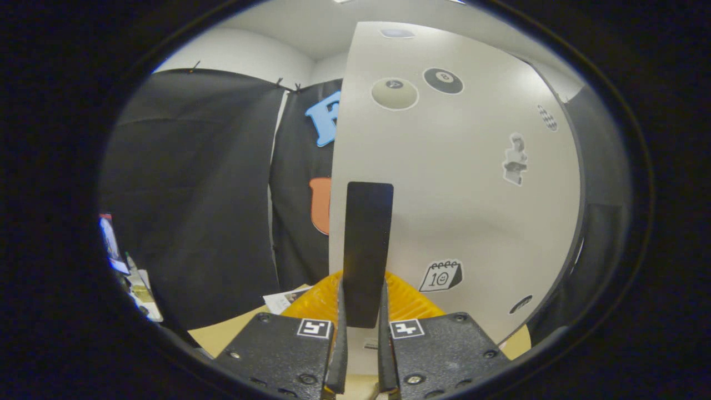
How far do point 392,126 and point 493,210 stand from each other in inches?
5.18

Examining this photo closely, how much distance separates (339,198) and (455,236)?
11.3cm

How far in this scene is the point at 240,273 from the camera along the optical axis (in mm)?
881

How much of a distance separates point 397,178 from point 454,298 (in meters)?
0.154

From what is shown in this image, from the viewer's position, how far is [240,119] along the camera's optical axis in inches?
31.09

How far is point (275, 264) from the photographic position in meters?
1.080

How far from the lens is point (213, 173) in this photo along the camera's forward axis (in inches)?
28.72

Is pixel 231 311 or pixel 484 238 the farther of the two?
pixel 231 311

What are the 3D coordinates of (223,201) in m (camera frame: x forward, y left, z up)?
(0.804, 0.764, 0.038)

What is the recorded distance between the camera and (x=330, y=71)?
143.1 centimetres

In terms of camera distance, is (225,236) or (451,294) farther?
(225,236)

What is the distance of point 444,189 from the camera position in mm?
147

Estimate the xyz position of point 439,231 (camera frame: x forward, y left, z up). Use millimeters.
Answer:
(150, -69, -25)

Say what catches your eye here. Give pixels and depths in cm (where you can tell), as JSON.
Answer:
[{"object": "dark upright handle", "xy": [367, 253], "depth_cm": 12.6}, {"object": "shoe cabinet door", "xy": [466, 183], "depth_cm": 14.3}, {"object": "light bench", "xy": [222, 336]}]

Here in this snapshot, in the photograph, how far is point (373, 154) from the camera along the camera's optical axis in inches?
6.07

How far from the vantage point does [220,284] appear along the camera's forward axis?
757 mm

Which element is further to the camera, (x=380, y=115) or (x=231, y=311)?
(x=231, y=311)

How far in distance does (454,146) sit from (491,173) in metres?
0.047
